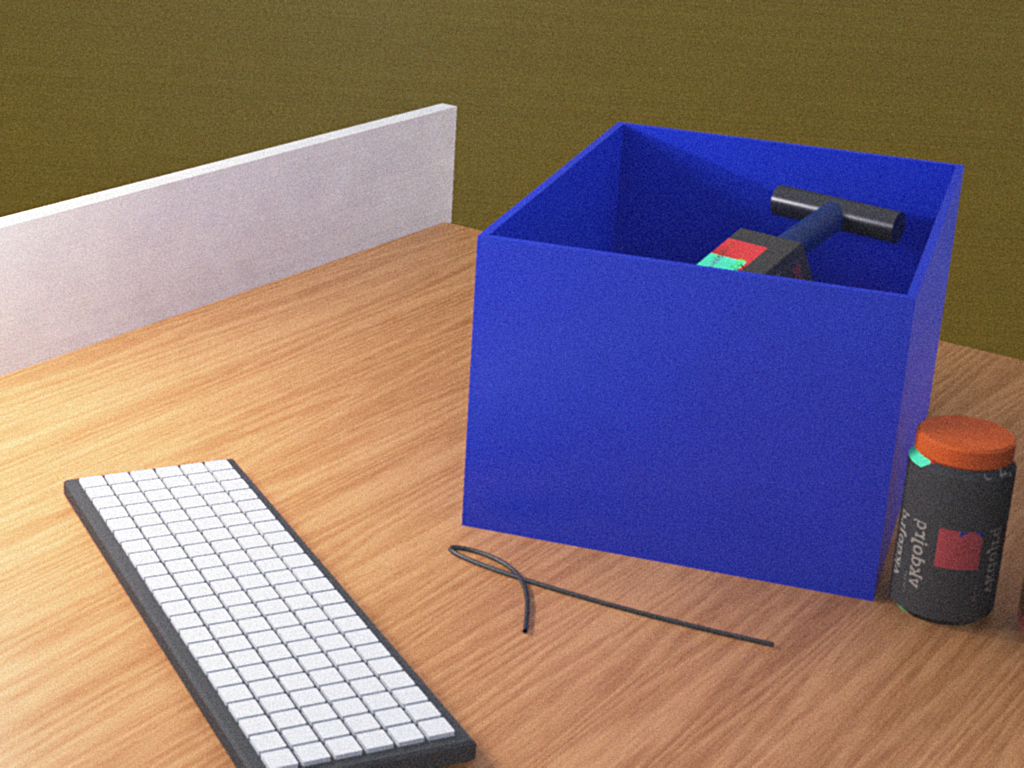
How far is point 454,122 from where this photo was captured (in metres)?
2.11

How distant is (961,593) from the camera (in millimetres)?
1270

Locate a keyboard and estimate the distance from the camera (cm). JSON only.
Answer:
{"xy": [261, 625], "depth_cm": 119.2}

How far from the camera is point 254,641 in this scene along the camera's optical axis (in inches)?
46.15

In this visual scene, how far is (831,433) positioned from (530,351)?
0.21 meters

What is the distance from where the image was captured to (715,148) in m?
1.65

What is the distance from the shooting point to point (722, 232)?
166.9 centimetres

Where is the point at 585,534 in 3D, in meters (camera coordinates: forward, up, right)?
(1.361, -0.108, 0.053)

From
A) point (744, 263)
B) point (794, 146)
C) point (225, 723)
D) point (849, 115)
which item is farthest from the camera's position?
point (849, 115)

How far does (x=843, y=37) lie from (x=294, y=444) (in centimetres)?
242.9

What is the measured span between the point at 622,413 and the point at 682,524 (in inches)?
3.56

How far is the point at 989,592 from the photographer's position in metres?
1.28

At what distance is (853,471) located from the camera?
128.5 centimetres

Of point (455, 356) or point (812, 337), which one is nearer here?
point (812, 337)

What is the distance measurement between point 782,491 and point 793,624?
0.09m

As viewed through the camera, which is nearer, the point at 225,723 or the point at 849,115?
the point at 225,723

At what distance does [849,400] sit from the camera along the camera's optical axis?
1.27 meters

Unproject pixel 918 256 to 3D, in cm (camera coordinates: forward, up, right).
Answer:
(162.4, 10.9, 34.8)
